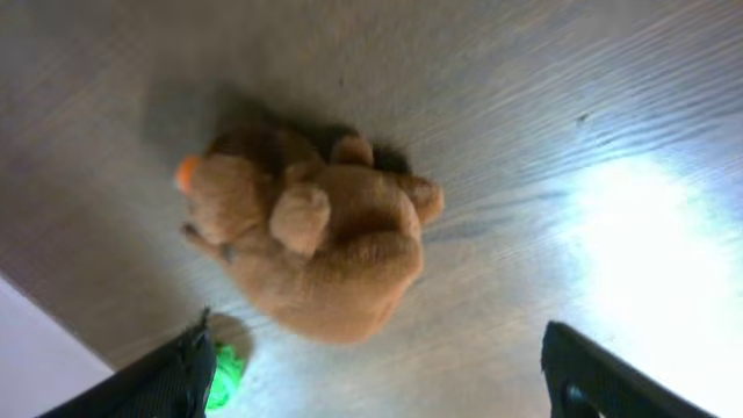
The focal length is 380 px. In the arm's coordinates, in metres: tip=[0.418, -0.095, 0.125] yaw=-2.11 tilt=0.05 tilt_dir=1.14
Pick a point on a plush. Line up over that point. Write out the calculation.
Plush: at (314, 243)
Going straight down, the gripper lands at: (376, 221)
Gap right in the picture ≈ -0.025 m
Gap up in the picture ≈ -0.005 m
Picture right, in the arm's axes = (cos(yaw), sin(yaw)) = (cos(-2.11), sin(-2.11)) = (-0.513, -0.858)
Picture up, in the arm's axes = (-sin(yaw), cos(yaw)) = (0.858, -0.513)
Move = gap right · picture right + gap up · picture up = -0.025 · (-0.513, -0.858) + (-0.005) · (0.858, -0.513) = (0.009, 0.024) m
New position = tip + move = (0.418, -0.095) + (0.009, 0.024) = (0.427, -0.071) m
Length of the move = √(0.009² + 0.024²) = 0.026 m
Already lined up (within 0.02 m)? 0.026 ≥ 0.02, so no
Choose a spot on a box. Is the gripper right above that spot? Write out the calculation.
Box: at (34, 347)
Going straight down, the gripper lands at: (376, 221)
Gap right in the picture ≈ -0.267 m
Gap up in the picture ≈ -0.152 m
Picture right, in the arm's axes = (cos(yaw), sin(yaw)) = (cos(-2.11), sin(-2.11)) = (-0.513, -0.858)
Picture up, in the arm's axes = (-sin(yaw), cos(yaw)) = (0.858, -0.513)
Move = gap right · picture right + gap up · picture up = -0.267 · (-0.513, -0.858) + (-0.152) · (0.858, -0.513) = (0.007, 0.307) m
New position = tip + move = (0.418, -0.095) + (0.007, 0.307) = (0.425, 0.212) m
Length of the move = √(0.007² + 0.307²) = 0.307 m
Lined up (within 0.02 m)? 0.307 ≥ 0.02, so no
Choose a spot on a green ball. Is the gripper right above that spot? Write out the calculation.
Green ball: at (226, 374)
Going straight down, the gripper lands at: (376, 221)
Gap right in the picture ≈ -0.105 m
Gap up in the picture ≈ -0.149 m
Picture right, in the arm's axes = (cos(yaw), sin(yaw)) = (cos(-2.11), sin(-2.11)) = (-0.513, -0.858)
Picture up, in the arm's axes = (-sin(yaw), cos(yaw)) = (0.858, -0.513)
Move = gap right · picture right + gap up · picture up = -0.105 · (-0.513, -0.858) + (-0.149) · (0.858, -0.513) = (-0.074, 0.167) m
New position = tip + move = (0.418, -0.095) + (-0.074, 0.167) = (0.344, 0.072) m
Length of the move = √((-0.074)² + 0.167²) = 0.183 m
Lined up (within 0.02 m)? 0.183 ≥ 0.02, so no
